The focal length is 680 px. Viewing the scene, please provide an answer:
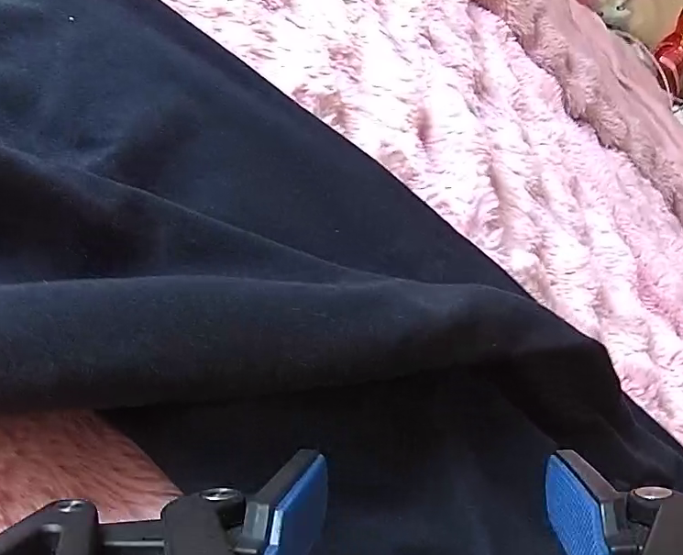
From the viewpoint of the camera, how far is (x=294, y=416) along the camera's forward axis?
0.223m

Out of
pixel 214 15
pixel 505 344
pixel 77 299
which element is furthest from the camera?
pixel 214 15

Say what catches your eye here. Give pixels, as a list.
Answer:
- fluffy pink bedspread (402, 55)

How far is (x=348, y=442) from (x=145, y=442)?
7.4cm

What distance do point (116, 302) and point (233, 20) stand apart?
0.252 meters

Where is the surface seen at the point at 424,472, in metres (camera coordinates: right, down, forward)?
(0.030, 0.072, 0.246)

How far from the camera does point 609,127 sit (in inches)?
32.83

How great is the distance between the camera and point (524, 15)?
0.780m

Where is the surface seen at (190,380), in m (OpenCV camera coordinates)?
(-0.043, 0.028, 0.189)

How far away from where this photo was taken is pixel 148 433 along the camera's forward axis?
7.51 inches

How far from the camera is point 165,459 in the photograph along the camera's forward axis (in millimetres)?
190

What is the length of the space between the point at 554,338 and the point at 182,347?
15.8 cm

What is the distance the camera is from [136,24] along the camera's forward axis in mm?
301

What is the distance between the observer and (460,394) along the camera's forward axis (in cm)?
27.5

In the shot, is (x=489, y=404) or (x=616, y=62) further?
(x=616, y=62)

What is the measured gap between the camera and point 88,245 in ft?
0.689

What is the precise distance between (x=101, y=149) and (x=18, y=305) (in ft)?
0.325

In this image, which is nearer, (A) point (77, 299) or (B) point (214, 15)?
(A) point (77, 299)
